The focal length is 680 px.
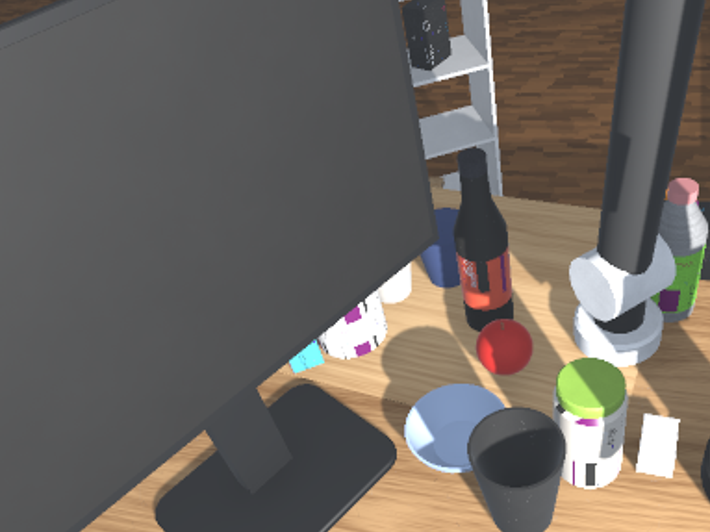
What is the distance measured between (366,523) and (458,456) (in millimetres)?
115

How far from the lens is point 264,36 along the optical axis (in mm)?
517

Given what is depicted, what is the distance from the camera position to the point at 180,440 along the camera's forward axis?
603 millimetres

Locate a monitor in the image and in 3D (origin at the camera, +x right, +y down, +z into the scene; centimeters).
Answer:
(128, 266), at (-15.8, 0.1, 51.1)

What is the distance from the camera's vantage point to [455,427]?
718 mm

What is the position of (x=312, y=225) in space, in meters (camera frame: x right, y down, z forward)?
(-0.036, -0.035, 0.615)

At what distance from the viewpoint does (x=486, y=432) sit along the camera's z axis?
59.7 cm

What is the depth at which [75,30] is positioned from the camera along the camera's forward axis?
434 mm

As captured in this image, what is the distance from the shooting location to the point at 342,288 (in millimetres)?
671

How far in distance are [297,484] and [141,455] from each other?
0.183 m

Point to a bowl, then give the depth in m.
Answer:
(447, 425), 0.722 m

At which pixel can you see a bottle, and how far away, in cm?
(683, 247), 69.1 cm

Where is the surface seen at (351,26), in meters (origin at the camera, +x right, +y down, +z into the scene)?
(-0.001, -0.189, 0.566)

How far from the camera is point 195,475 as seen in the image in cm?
74.4

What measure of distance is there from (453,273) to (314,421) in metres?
0.261

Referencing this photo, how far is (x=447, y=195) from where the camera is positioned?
3.435 ft

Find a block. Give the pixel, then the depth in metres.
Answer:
(659, 445), 0.618 metres
